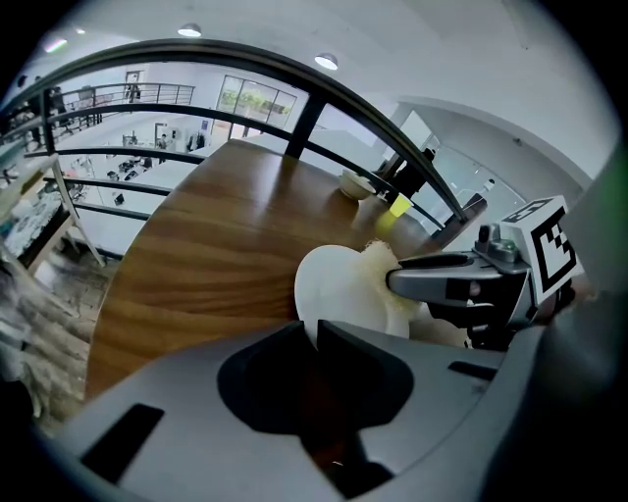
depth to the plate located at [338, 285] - 6.1 in.
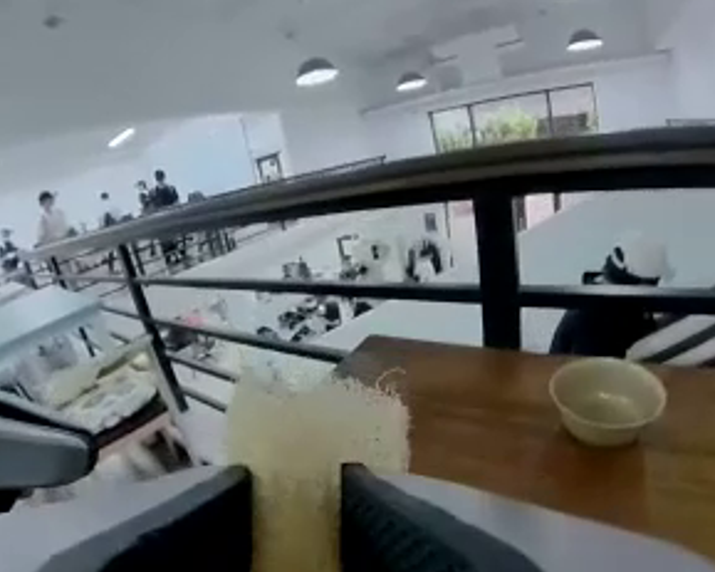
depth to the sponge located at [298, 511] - 4.0 in.
